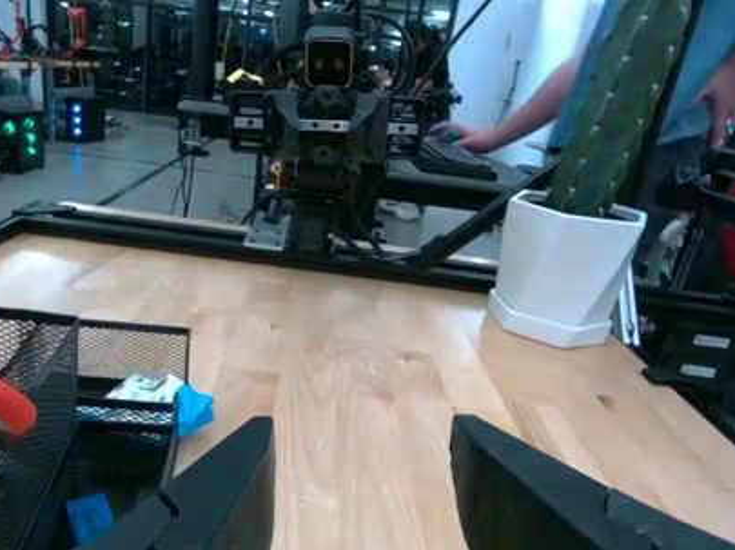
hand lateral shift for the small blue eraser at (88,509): Left: 4.8in.
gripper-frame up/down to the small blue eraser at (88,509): Down: 5.2in.
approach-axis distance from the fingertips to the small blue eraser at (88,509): 6.1in.
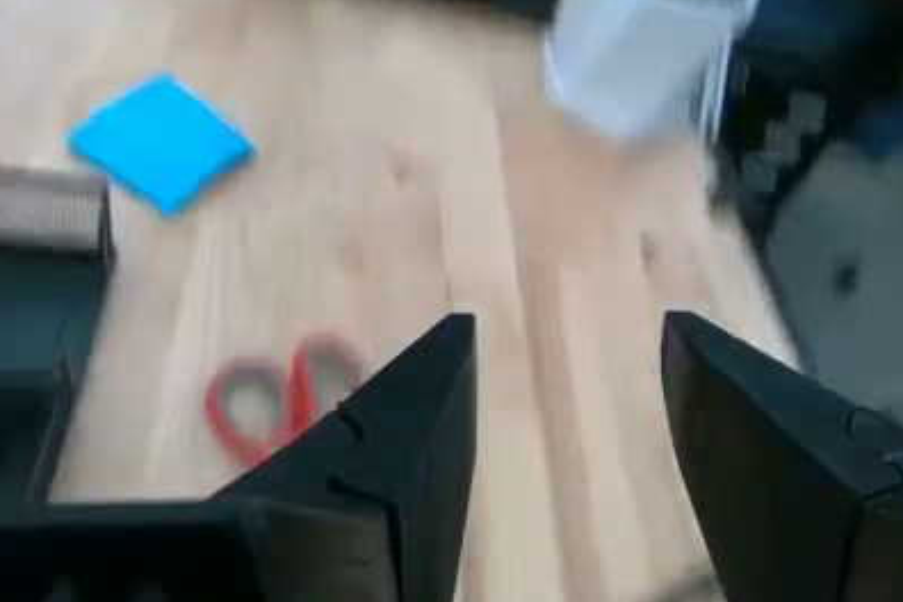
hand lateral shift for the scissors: Left: 3.8in.
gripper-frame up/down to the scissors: Down: 5.7in.
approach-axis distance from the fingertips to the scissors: 8.7in.
